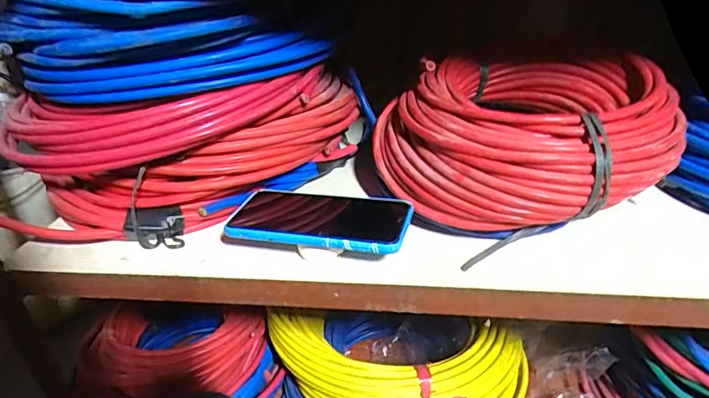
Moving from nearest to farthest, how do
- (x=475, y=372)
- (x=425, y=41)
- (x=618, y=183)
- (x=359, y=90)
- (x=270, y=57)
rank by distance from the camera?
(x=618, y=183) < (x=270, y=57) < (x=359, y=90) < (x=475, y=372) < (x=425, y=41)

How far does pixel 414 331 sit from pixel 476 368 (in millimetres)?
205

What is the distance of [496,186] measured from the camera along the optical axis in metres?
0.385

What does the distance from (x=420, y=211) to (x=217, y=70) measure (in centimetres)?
21.4

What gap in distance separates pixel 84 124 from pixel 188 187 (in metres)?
0.101

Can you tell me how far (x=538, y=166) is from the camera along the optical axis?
0.370m

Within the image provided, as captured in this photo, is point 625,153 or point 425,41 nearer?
point 625,153

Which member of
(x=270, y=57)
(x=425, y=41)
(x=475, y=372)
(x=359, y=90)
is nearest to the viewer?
(x=270, y=57)

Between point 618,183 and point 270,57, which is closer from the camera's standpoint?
point 618,183

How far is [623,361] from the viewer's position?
649 mm

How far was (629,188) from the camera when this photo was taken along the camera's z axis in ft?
1.215

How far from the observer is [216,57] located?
0.392 m

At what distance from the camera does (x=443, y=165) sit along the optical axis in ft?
1.332

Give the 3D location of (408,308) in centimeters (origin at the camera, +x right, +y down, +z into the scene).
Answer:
(4.4, 8.9, 39.4)

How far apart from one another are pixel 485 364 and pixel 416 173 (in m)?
0.323

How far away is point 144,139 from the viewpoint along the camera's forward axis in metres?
0.412

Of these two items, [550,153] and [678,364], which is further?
[678,364]

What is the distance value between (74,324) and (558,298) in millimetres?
791

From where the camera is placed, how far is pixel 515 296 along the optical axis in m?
0.377

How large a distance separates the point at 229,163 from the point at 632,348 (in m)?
0.561

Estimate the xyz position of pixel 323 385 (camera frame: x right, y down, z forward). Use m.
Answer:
(-0.038, 0.234, 0.608)

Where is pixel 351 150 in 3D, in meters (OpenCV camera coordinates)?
(-0.003, -0.056, 0.566)

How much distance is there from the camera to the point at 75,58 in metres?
0.373
